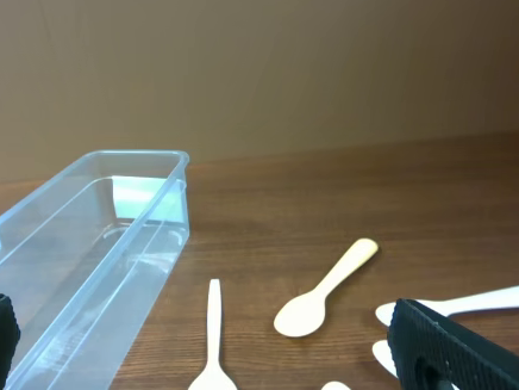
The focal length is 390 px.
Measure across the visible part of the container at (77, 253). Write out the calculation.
True span: about 16.1 cm
Edge pixels: (9, 210), (122, 360)
Apparent span = sqrt((122 - 9)^2 + (360 - 210)^2) = 188 px
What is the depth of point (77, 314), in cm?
23.5
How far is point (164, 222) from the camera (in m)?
0.366
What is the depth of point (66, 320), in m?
0.221
